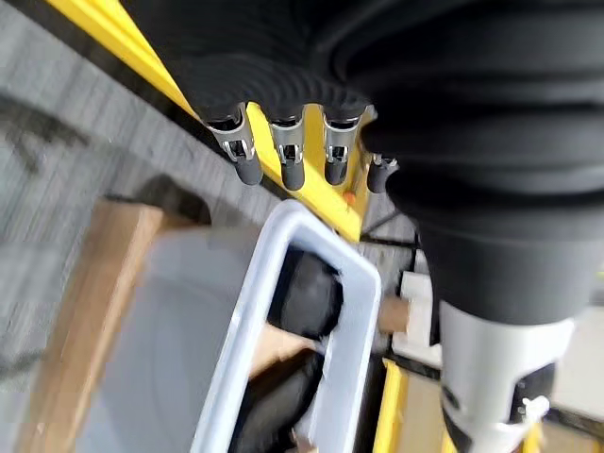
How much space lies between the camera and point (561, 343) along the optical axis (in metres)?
0.07

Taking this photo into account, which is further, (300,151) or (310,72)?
(300,151)

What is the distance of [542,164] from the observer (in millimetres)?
49

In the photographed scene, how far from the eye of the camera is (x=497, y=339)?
0.07 metres

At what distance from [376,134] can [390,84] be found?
12 millimetres

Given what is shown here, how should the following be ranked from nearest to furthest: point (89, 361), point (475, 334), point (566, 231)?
1. point (566, 231)
2. point (475, 334)
3. point (89, 361)

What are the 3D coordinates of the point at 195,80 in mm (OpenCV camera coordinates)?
(-34, -49, 89)

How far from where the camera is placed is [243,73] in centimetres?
8.3

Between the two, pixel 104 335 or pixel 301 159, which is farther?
pixel 104 335

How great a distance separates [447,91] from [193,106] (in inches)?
3.47

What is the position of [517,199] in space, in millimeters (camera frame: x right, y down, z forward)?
(38, -8, 54)

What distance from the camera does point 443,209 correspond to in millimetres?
61

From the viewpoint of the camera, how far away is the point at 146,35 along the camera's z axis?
0.08 metres

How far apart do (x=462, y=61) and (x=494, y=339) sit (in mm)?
60

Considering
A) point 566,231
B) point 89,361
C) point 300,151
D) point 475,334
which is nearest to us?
point 566,231

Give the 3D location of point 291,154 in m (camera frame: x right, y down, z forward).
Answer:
(-0.010, -0.051, 0.170)

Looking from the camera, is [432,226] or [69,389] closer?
[432,226]

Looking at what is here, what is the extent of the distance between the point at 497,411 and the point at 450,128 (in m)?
0.07

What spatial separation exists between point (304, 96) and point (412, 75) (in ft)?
0.14

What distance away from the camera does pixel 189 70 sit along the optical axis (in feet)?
0.28

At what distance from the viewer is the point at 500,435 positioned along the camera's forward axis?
0.263 ft

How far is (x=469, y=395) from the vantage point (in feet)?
0.26

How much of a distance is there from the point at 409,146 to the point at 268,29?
4.0 centimetres
